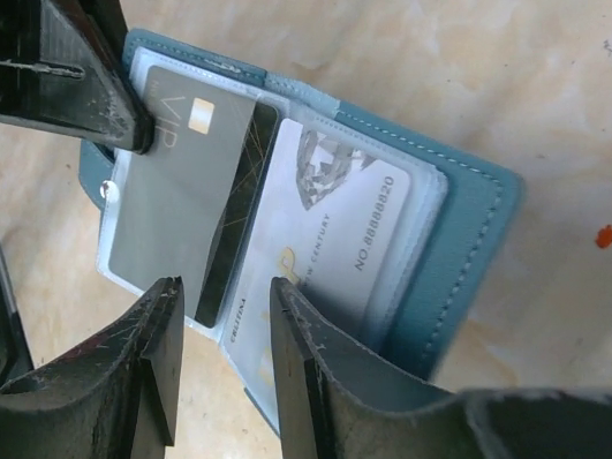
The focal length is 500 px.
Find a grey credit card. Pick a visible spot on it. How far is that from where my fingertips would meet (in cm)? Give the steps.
Where the fingertips would meet: pixel (224, 289), depth ≈ 14.9 cm
Grey credit card: pixel (178, 185), depth ≈ 18.3 cm
Ahead = object depth - fingertip depth = 18.3 - 14.9 = 3.4 cm
Right of the fingertips ≈ -1.8 cm
Down from the fingertips ≈ -3.3 cm
Total distance = √(ahead² + right² + down²) = √(3.4² + (-1.8)² + (-3.3)²) = 5.1 cm
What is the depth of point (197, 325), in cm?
19.2
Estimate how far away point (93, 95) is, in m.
0.184
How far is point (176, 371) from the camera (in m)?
0.131
